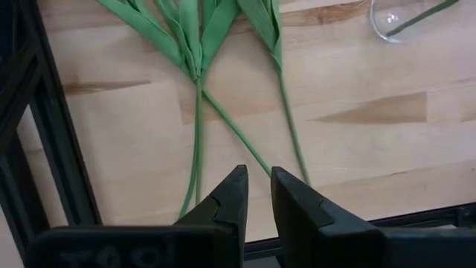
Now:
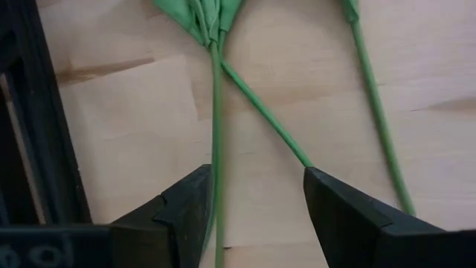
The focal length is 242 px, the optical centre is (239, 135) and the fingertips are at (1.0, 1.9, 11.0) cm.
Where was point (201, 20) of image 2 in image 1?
[191, 63]
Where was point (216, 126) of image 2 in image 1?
[198, 131]
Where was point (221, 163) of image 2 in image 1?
[199, 153]
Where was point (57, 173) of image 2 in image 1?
[71, 163]
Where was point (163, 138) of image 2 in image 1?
[157, 136]
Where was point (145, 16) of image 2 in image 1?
[143, 51]
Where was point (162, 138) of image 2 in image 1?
[156, 137]
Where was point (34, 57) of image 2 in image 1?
[49, 74]
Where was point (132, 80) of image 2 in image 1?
[132, 95]
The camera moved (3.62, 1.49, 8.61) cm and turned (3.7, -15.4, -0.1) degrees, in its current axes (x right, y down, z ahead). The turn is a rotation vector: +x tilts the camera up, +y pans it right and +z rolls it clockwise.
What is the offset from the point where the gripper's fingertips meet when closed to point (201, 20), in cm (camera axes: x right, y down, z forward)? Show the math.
Same point in image 1: (191, 63)
Lens distortion: small
With the camera's turn undone = (191, 63) rotated by (-3.7, 15.4, 0.1) degrees = (257, 81)
Disparity in y = 81 - 20 = 61 px
Pixels from centre = 81 - 135 = -54 px
Depth = (focal length × move down - pixels from centre × move ahead) / disparity = (242 × 1.49 - (-54) × 8.61) / 61 = (360.58 - (-464.94)) / 61 = 825.52 / 61 = 13.5 cm
Right of the camera = (x - centre x) × depth / focal length = (201 - 239) × 13.5 / 242 = -2.1 cm
Down from the camera = (y - centre y) × depth / focal length = (20 - 135) × 13.5 / 242 = -6.4 cm
Offset = (right, down, depth) - fingertips = (-2.1, -6.4, 13.5) - (1.0, 1.9, 11.0) = (-3.1, -8.3, 2.5) cm
Would closing now pinch that exact spot? no
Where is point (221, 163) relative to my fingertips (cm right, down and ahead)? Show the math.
Same point in image 1: (199, 153)
Lens distortion: small
With the camera's turn undone = (199, 153) rotated by (-3.7, 15.4, 0.1) degrees = (264, 169)
Disparity in x = 264 - 221 = 43 px
Pixels from centre = 264 - 239 = 25 px
Depth = (focal length × move right - pixels from centre × move ahead) / disparity = (242 × 3.62 - 25 × 8.61) / 43 = (876.04 - 215.25) / 43 = 660.79 / 43 = 15.4 cm
Right of the camera = (x - centre x) × depth / focal length = (221 - 239) × 15.4 / 242 = -1.1 cm
Down from the camera = (y - centre y) × depth / focal length = (163 - 135) × 15.4 / 242 = 1.8 cm
Offset = (right, down, depth) - fingertips = (-1.1, 1.8, 15.4) - (1.0, 1.9, 11.0) = (-2.1, -0.1, 4.4) cm
Would closing now pinch that exact spot? no
